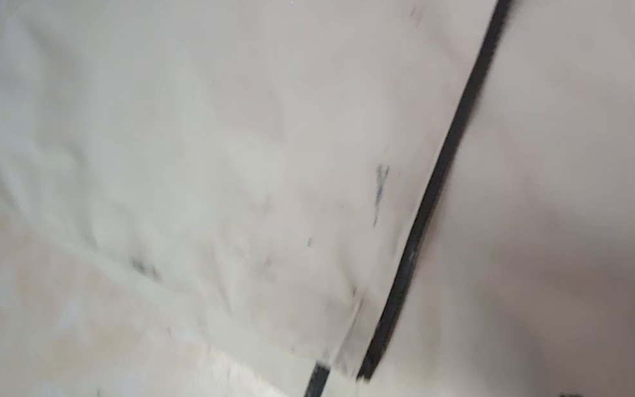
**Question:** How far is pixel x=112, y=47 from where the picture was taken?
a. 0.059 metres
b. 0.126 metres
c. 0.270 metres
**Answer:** c

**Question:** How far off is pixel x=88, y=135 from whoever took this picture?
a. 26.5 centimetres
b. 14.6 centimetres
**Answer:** a

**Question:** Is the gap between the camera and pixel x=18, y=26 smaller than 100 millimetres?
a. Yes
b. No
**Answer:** b

